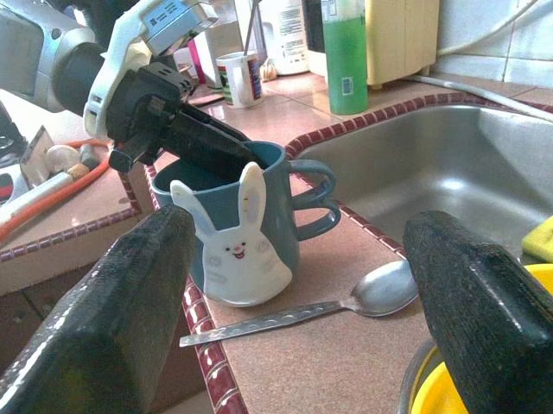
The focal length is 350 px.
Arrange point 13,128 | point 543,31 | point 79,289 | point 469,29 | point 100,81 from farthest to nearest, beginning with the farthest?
1. point 13,128
2. point 469,29
3. point 543,31
4. point 100,81
5. point 79,289

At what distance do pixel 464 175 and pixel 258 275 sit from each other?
0.473 metres

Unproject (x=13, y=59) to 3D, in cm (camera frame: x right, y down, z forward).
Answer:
(-16.3, -8.9, 21.5)

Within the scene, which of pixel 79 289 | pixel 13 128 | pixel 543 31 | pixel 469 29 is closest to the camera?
pixel 79 289

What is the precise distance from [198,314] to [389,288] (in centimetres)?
13.2

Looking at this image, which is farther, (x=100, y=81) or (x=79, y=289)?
(x=100, y=81)

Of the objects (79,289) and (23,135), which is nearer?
(79,289)

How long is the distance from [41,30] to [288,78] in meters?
0.673

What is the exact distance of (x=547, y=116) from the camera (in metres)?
0.430

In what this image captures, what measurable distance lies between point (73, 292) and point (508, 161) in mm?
576

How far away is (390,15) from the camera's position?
0.539 metres

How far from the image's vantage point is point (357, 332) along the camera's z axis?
21.1 centimetres

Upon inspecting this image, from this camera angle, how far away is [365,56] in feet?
1.672

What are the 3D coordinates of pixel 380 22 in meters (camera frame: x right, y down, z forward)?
(0.161, -0.277, 0.535)

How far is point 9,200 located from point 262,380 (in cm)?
72.3

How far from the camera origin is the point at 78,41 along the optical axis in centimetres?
21.8

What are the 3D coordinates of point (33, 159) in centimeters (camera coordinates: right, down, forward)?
(-51.9, -9.1, 73.5)

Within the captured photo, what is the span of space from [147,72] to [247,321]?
0.170 metres

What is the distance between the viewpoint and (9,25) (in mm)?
208

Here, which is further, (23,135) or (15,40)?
(23,135)

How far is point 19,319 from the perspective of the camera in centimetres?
65.3

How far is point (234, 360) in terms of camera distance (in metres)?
0.209

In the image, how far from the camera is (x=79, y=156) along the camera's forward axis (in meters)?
0.821
